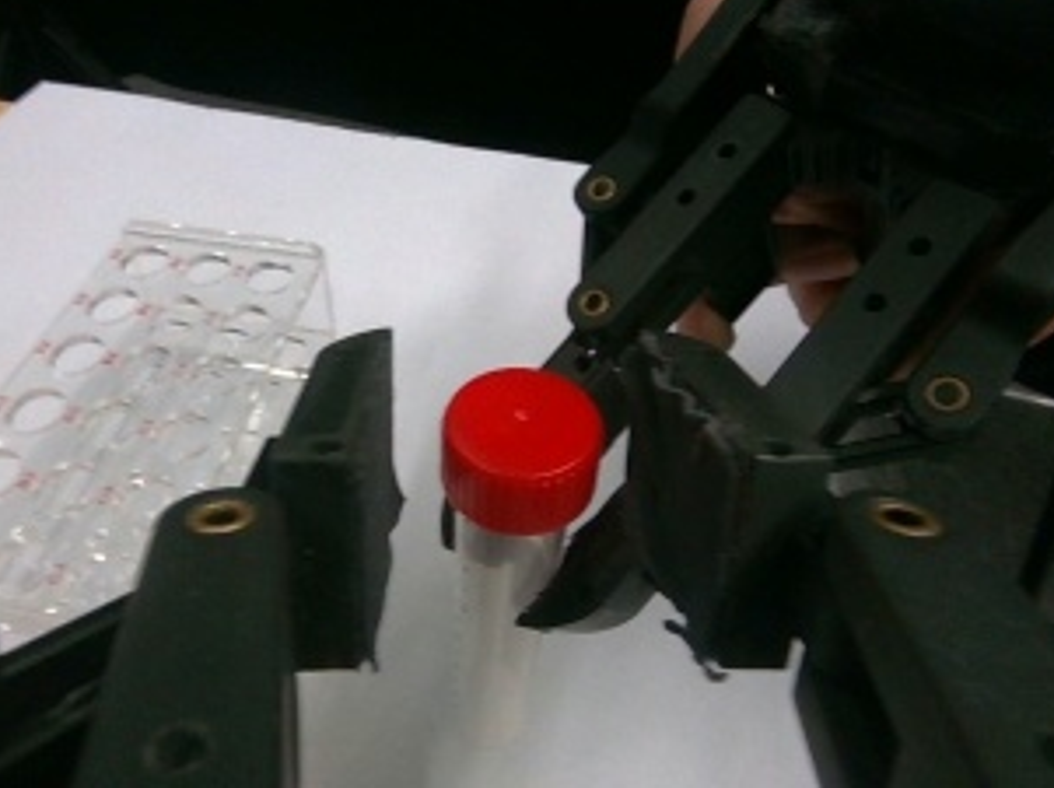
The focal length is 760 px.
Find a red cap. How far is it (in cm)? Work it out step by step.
Position in the image: (523, 429)
Edge pixels: (521, 369), (521, 534)
Apparent span = 534 - 369 = 165 px
True span ≈ 2.2 cm
Depth = focal length * true span / apparent span = 760 * 2.2 / 165 = 10.1 cm
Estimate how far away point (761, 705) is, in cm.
23.8
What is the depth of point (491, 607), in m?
0.12
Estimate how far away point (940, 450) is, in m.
0.10
